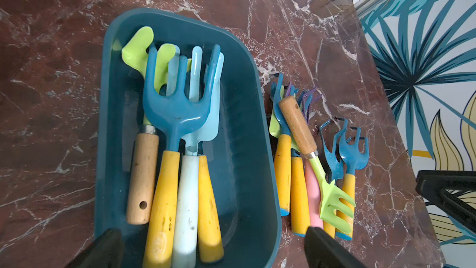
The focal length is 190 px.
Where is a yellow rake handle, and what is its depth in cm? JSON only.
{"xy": [161, 211], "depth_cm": 17.8}
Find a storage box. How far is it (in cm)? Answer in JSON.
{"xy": [239, 178], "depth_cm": 25.2}
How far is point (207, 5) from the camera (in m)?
0.32
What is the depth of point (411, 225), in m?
0.44
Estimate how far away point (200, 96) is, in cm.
22.4
